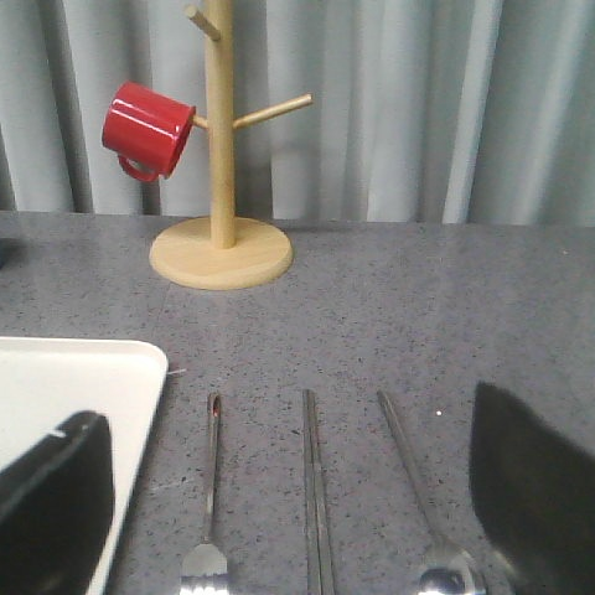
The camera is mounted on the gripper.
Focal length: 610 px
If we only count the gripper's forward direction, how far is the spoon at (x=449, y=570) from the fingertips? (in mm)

Approximately 161 millimetres.

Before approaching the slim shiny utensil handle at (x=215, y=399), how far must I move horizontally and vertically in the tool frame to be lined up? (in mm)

You'd move 55 millimetres left and 165 millimetres down.

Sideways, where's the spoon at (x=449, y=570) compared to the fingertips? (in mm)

Something like 85 millimetres right.

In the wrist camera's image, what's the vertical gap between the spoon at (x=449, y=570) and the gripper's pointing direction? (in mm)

Around 192 millimetres down, I think.

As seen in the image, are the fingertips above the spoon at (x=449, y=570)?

Yes.

